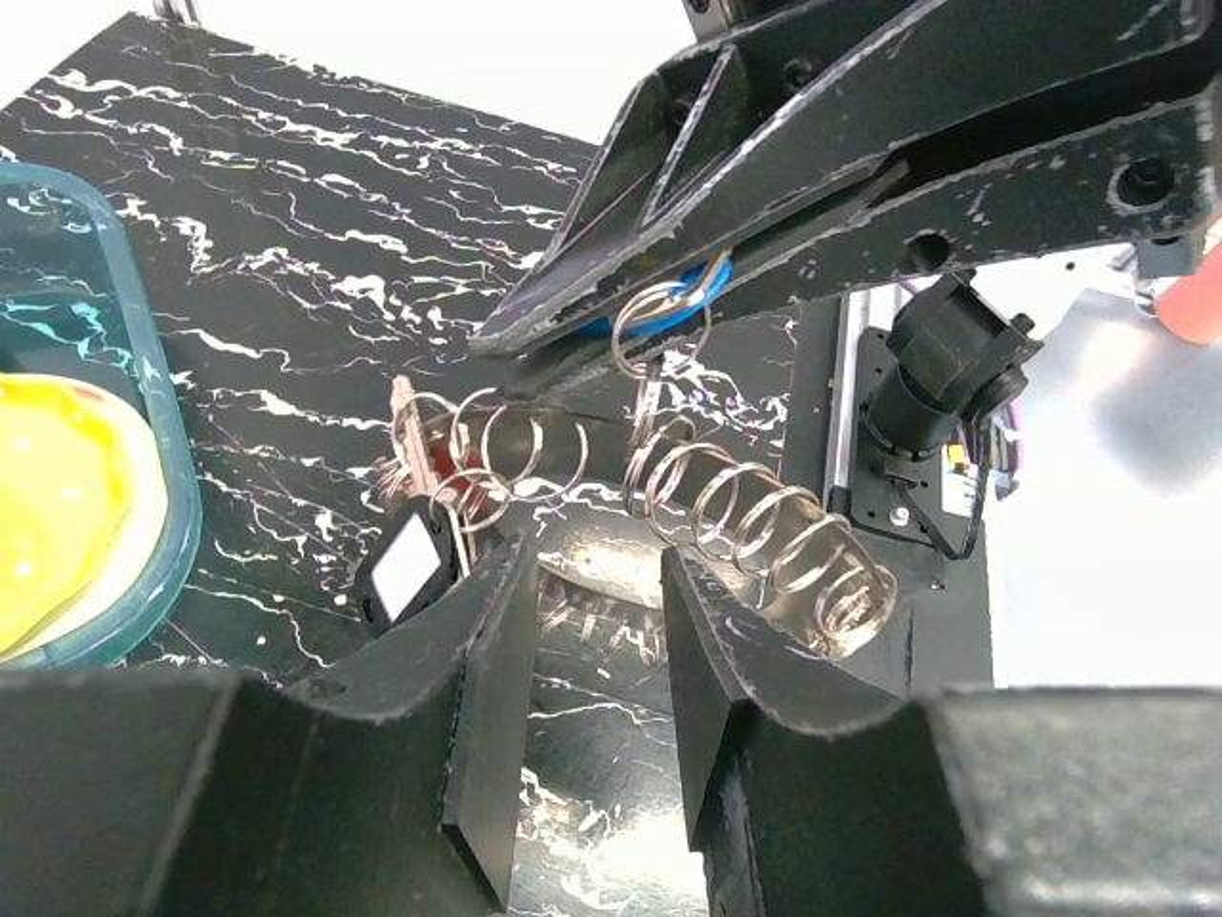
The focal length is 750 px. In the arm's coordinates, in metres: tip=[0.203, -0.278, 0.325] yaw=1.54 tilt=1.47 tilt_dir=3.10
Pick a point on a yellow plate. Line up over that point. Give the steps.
Yellow plate: at (65, 478)
Spot straight below the gripper: (526, 819)
Offset right in the image ≈ -0.288 m
Offset up in the image ≈ 0.170 m
Image right, in the arm's axes = (cos(yaw), sin(yaw)) = (cos(1.54), sin(1.54)) = (0.031, 1.000)
Image up, in the arm's axes = (-sin(yaw), cos(yaw)) = (-1.000, 0.031)
Move = offset right × image right + offset up × image up = -0.288 × (0.031, 1.000) + 0.170 × (-1.000, 0.031) = (-0.179, -0.283) m
Target = tip + move = (0.203, -0.278) + (-0.179, -0.283) = (0.024, -0.561) m
Distance to move = √((-0.179)² + (-0.283)²) = 0.335 m
Lined up before moving (within 0.02 m)? 0.335 ≥ 0.02, so no
